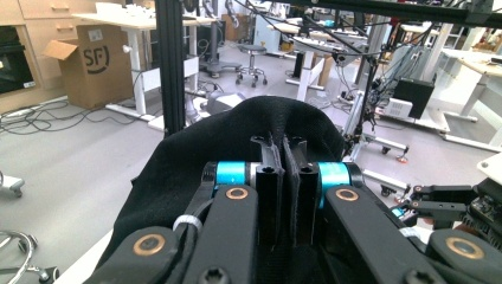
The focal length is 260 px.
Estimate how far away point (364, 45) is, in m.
1.557
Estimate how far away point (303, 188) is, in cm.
8.1
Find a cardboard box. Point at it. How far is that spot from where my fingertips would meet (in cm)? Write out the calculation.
Where the fingertips would meet: pixel (272, 158), depth ≈ 11.4 cm
Cardboard box: pixel (95, 62), depth ≈ 203.0 cm
Ahead = object depth - fingertip depth = 203.0 - 11.4 = 191.6 cm
Right of the fingertips ≈ -124.9 cm
Down from the fingertips ≈ -64.3 cm
Total distance = sqrt(ahead^2 + right^2 + down^2) = sqrt(191.6^2 + (-124.9)^2 + (-64.3)^2) = 237.6 cm
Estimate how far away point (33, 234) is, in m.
1.086
